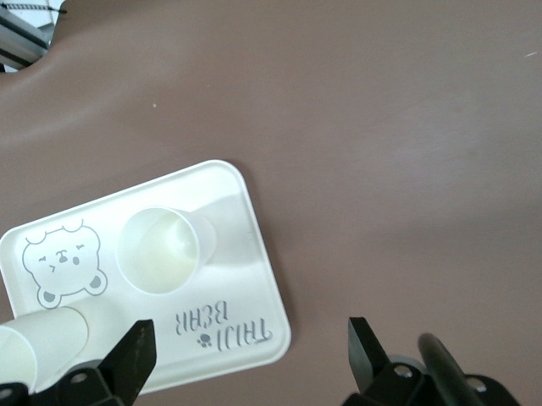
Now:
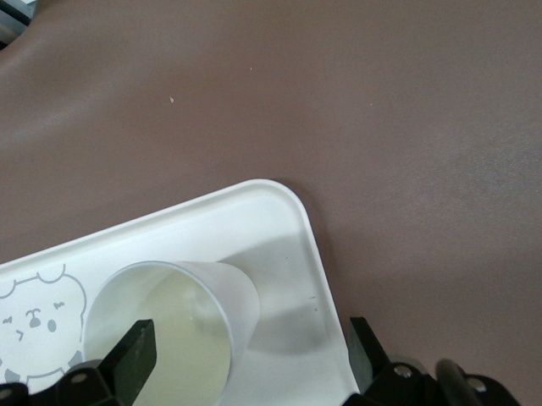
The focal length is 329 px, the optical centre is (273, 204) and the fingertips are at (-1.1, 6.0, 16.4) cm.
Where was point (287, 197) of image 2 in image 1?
[232, 171]
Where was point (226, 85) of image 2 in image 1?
[192, 96]
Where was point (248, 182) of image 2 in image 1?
[207, 161]
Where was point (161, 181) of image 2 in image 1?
[149, 161]
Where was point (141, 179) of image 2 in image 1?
[134, 160]
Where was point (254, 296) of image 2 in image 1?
[213, 233]
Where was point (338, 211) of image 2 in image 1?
[264, 180]
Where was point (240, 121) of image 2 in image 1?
[202, 121]
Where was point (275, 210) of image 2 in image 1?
[225, 179]
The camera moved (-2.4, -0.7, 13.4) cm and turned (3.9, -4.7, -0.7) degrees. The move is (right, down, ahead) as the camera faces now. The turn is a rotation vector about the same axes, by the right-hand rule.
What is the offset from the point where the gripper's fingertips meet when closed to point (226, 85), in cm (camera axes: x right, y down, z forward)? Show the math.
Same point in image 1: (192, 96)
Lens distortion: small
Without the rotation = (192, 96) rotated by (-3.9, 4.7, 0.7) degrees = (223, 121)
Parallax in y = 121 − 85 = 36 px
Pixels from centre = 121 − 204 = -83 px
Depth = (focal length × move down − pixels from centre × move ahead) ÷ parallax = (329 × (-0.7) − (-83) × 13.4) ÷ 36 = (-230.3 − (-1112.2)) ÷ 36 = 881.9 ÷ 36 = 24.5 cm
Right of the camera = (x − centre x) × depth ÷ focal length = (226 − 273) × 24.5 ÷ 329 = -3.5 cm
Down from the camera = (y − centre y) × depth ÷ focal length = (85 − 204) × 24.5 ÷ 329 = -8.9 cm
From the fingertips = (right, down, depth) − fingertips = (-3.5, -8.9, 24.5) − (-1.1, 6.0, 16.4) = (-2.4, -14.9, 8.1) cm
Is that point where the fingertips would close? no
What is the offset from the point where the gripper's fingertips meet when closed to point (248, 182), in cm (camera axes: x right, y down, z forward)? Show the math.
Same point in image 1: (207, 161)
Lens distortion: small
Without the rotation = (207, 161) rotated by (-3.9, 4.7, 0.7) degrees = (235, 183)
Parallax in x = 235 − 248 = -13 px
Pixels from centre = 235 − 273 = -38 px
Depth = (focal length × move right − pixels from centre × move ahead) ÷ parallax = (329 × (-2.4) − (-38) × 13.4) ÷ (-13) = (-789.6 − (-509.2)) ÷ (-13) = -280.4 ÷ (-13) = 21.6 cm
Right of the camera = (x − centre x) × depth ÷ focal length = (248 − 273) × 21.6 ÷ 329 = -1.6 cm
Down from the camera = (y − centre y) × depth ÷ focal length = (182 − 204) × 21.6 ÷ 329 = -1.4 cm
From the fingertips = (right, down, depth) − fingertips = (-1.6, -1.4, 21.6) − (-1.1, 6.0, 16.4) = (-0.5, -7.4, 5.2) cm
Is that point where the fingertips would close? no
